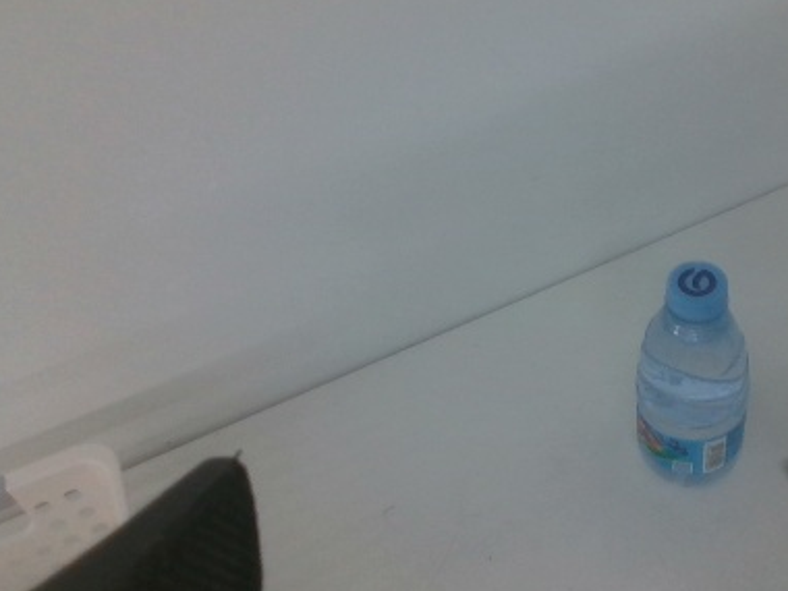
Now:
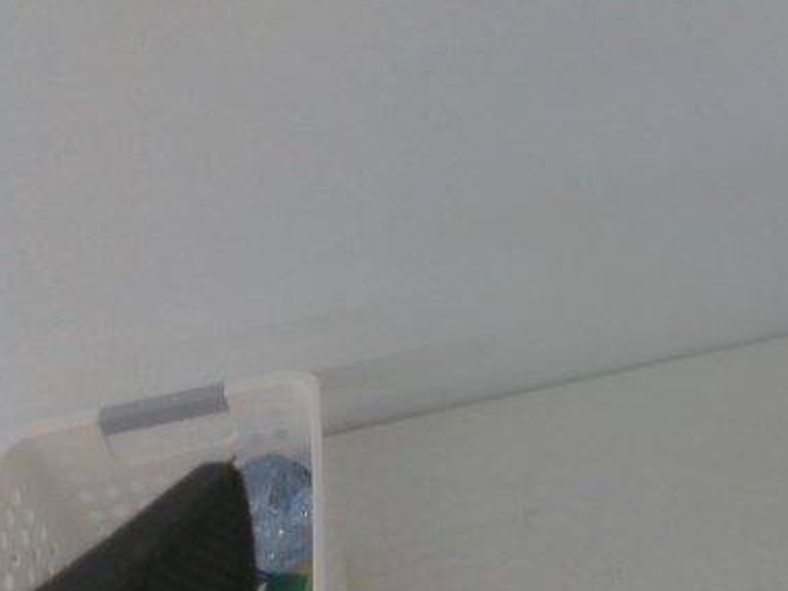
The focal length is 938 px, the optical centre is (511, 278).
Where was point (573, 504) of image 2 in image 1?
[425, 496]
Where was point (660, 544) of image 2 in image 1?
[519, 523]
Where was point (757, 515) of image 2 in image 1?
[609, 472]
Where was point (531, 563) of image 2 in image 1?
[391, 571]
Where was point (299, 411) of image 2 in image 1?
[101, 486]
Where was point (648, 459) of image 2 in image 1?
[494, 429]
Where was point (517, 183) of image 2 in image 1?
[305, 171]
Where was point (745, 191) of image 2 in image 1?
[552, 133]
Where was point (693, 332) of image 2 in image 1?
[520, 278]
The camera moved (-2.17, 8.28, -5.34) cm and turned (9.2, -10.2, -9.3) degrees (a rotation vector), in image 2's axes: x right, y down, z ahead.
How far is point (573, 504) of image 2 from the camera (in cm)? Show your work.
Same point in image 1: (425, 496)
Lens distortion: small
Corrected for the turn = (425, 496) rotated by (-9.2, 10.2, 9.3) degrees = (543, 657)
Shift in y = 657 - 504 = 153 px
Pixels from centre = 657 - 278 = 379 px
Depth = (focal length × move down - pixels from centre × move ahead) / shift = (938 × 8.28 - 379 × (-5.34)) / 153 = (7766.64 - (-2023.86)) / 153 = 9790.5 / 153 = 64.0 cm
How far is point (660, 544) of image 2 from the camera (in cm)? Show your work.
Same point in image 1: (519, 523)
Lens distortion: small
Corrected for the turn = (519, 523) rotated by (-9.2, 10.2, 9.3) degrees = (637, 709)
Shift in y = 709 - 544 = 165 px
Pixels from centre = 709 - 278 = 431 px
Depth = (focal length × move down - pixels from centre × move ahead) / shift = (938 × 8.28 - 431 × (-5.34)) / 165 = (7766.64 - (-2301.54)) / 165 = 10068.18 / 165 = 61.0 cm
